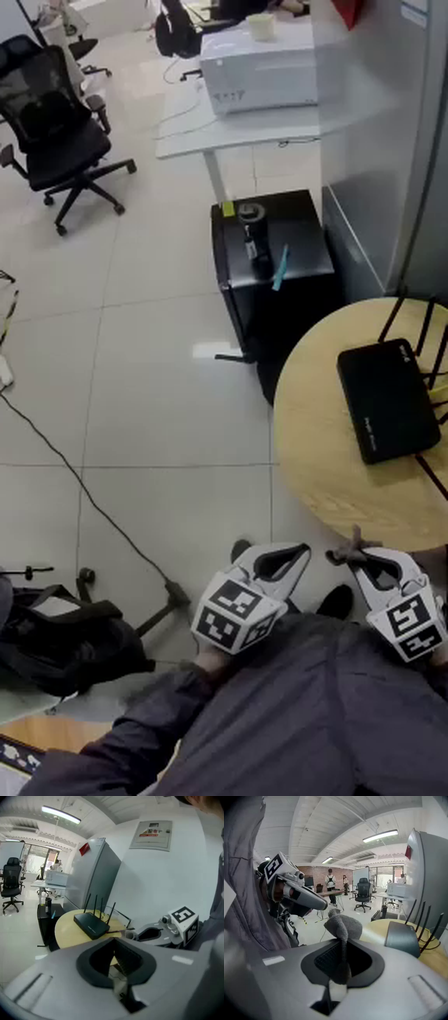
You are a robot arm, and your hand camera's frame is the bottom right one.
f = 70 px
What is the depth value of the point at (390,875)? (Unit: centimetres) 326.0 centimetres.
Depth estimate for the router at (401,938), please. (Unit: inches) 8.9 inches.
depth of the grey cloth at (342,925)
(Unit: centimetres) 10.5 centimetres.
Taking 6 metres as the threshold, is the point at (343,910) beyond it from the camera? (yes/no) No.
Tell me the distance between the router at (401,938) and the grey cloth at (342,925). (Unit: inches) 14.5 inches.
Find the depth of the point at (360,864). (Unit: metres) 4.267 metres.
